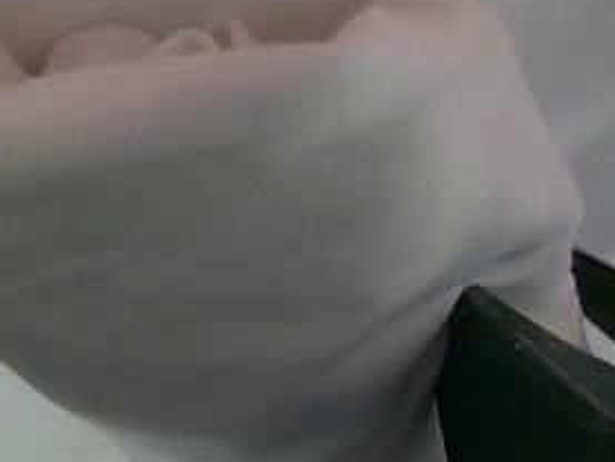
Between the point at 258,309 and the point at 187,87, the one more in the foreground is the point at 187,87.
The 3D distance between the point at 371,423 and the point at 465,85 comes to 0.056 metres.
The estimated depth of the point at 14,69 from the camera is 0.117 metres.
The point at 511,147 appears at a camera distance of 0.143 metres.
Judging by eye, the point at 465,85 is 0.132 metres from the camera.
Looking at the point at 56,460 and the point at 371,423, the camera sits closer to the point at 371,423.
